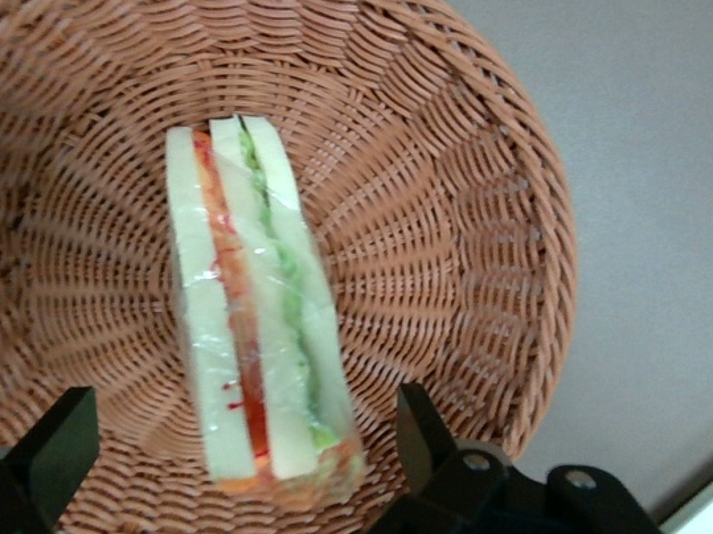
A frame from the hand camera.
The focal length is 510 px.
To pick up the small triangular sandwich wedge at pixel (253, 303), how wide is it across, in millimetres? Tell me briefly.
In reality, the small triangular sandwich wedge at pixel (253, 303) is 50 millimetres wide.
